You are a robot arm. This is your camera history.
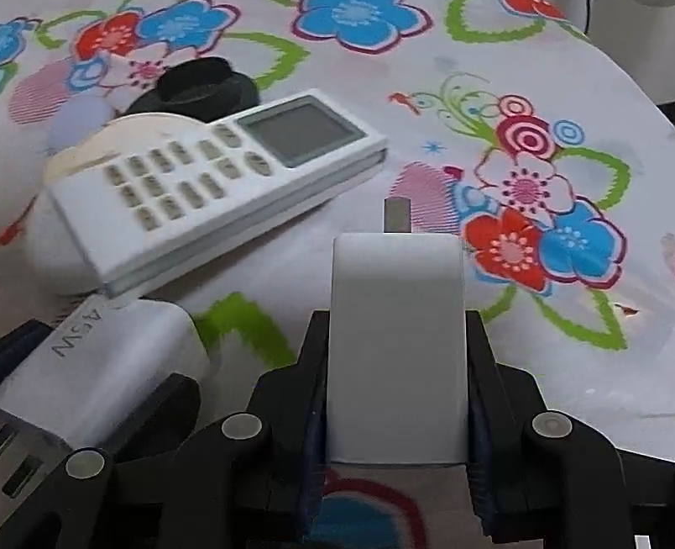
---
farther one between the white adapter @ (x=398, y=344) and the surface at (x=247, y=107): the surface at (x=247, y=107)
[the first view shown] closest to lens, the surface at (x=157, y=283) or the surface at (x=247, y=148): the surface at (x=157, y=283)
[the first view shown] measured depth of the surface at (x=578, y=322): 16.3 centimetres
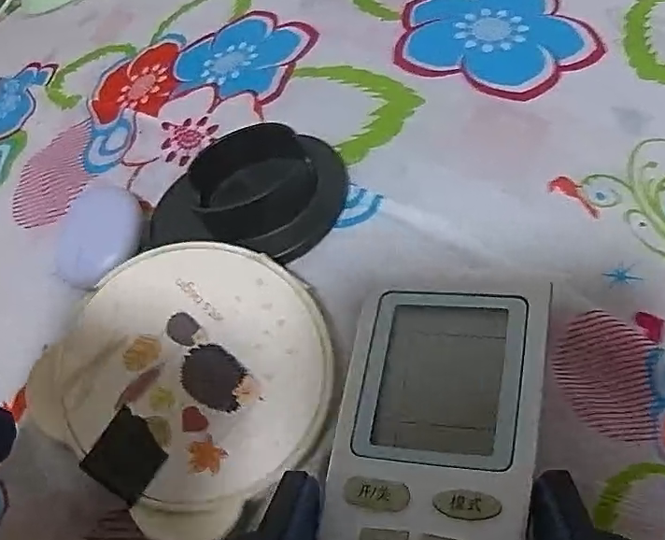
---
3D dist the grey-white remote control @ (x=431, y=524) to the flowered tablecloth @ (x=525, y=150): 11.8 centimetres
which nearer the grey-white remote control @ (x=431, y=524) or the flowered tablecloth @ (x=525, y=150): the grey-white remote control
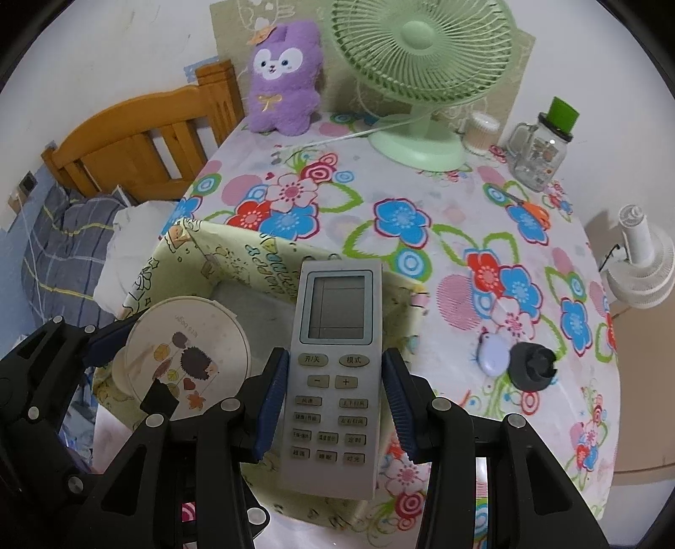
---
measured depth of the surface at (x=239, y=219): 30.4 centimetres
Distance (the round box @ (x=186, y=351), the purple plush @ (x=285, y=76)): 41.3 centimetres
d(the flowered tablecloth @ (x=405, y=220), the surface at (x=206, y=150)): 55.4 centimetres
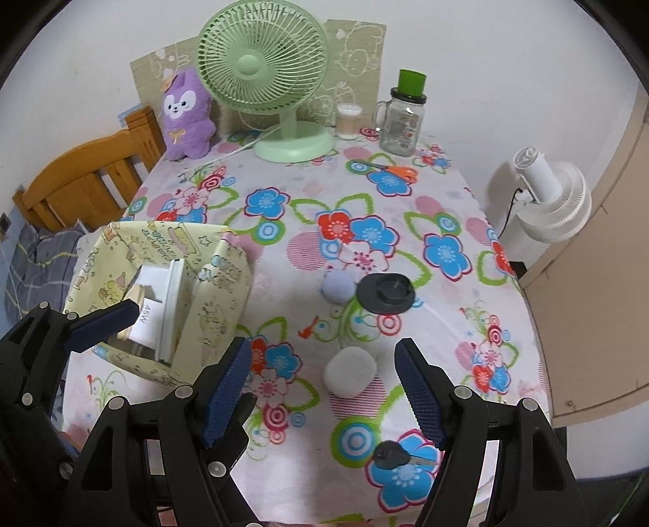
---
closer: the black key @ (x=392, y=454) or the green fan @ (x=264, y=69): the black key
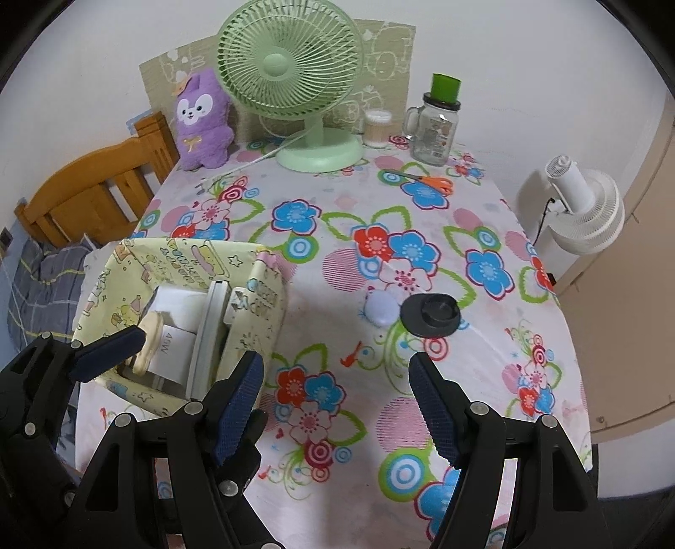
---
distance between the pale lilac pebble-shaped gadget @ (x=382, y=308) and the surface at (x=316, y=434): 14.6 centimetres
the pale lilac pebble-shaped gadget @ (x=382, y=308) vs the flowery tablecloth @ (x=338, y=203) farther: the flowery tablecloth
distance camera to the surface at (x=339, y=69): 24.5 centimetres
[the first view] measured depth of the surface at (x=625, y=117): 21.5 centimetres
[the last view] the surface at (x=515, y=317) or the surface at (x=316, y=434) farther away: the surface at (x=515, y=317)
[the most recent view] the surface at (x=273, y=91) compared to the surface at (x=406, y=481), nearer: the surface at (x=406, y=481)
